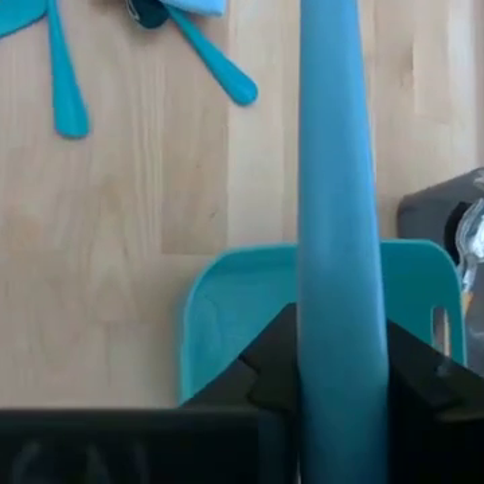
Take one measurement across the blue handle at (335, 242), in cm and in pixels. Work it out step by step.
Real size ~ 1.4 cm
Opposite edges: (299, 242), (378, 242)
Size in the image = 378 - 299 = 79 px
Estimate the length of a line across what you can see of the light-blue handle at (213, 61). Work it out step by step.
Real size ~ 7.6 cm
Opposite edges: (176, 24), (253, 101)
Size in the image = sqrt((253 - 176)**2 + (101 - 24)**2) = 109 px
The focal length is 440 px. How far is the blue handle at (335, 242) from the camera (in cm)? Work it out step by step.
Depth = focal length * real size / size in the image = 440 * 1.4 / 79 = 7.8 cm
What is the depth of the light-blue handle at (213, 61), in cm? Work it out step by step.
Depth = focal length * real size / size in the image = 440 * 7.6 / 109 = 30.7 cm
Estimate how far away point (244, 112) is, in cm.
33.4
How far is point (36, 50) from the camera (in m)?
0.272
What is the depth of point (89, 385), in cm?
27.4
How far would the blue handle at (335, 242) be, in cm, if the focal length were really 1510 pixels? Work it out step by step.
Depth = focal length * real size / size in the image = 1510 * 1.4 / 79 = 26.8 cm
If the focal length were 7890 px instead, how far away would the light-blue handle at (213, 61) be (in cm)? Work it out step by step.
Depth = focal length * real size / size in the image = 7890 * 7.6 / 109 = 550.1 cm
